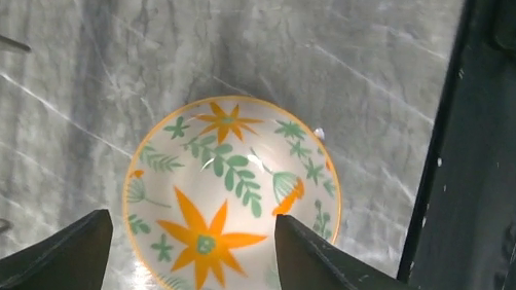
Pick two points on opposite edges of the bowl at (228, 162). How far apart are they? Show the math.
Actual size ~ 12.0 cm
Opposite edges: (157, 280), (300, 122)
Size in pixels = sqrt((300 - 157)**2 + (280 - 122)**2) = 213 px
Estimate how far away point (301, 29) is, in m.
0.262
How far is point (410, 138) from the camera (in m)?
0.266
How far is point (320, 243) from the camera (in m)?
0.112
